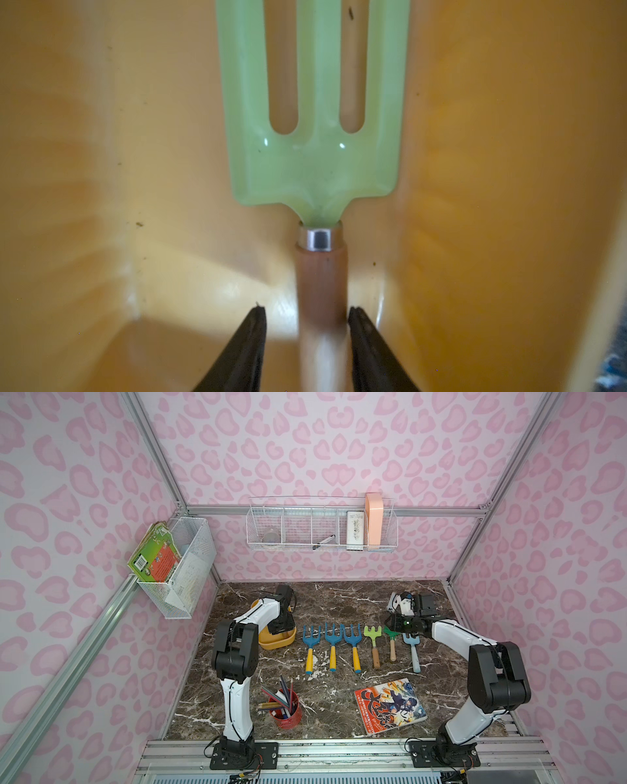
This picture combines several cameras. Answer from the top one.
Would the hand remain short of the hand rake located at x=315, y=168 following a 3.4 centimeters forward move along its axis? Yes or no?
no

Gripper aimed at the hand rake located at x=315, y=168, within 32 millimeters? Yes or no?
no

